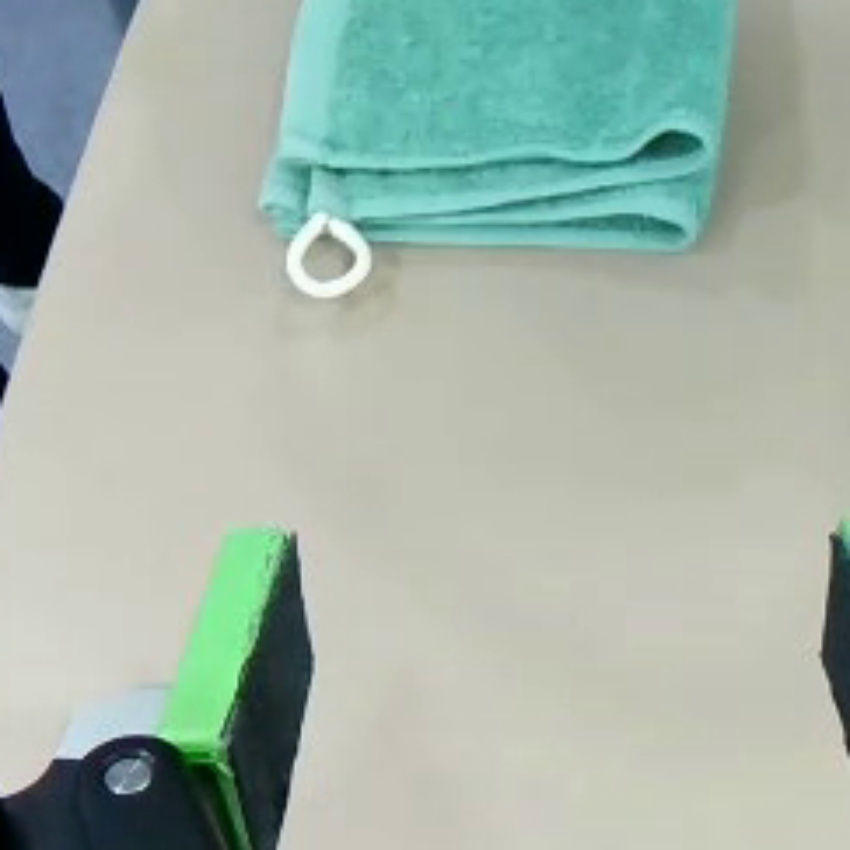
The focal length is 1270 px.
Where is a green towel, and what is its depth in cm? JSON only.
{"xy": [512, 54], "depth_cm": 49.0}
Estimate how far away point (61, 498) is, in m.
0.430
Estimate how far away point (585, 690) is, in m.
0.378
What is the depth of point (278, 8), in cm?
52.5
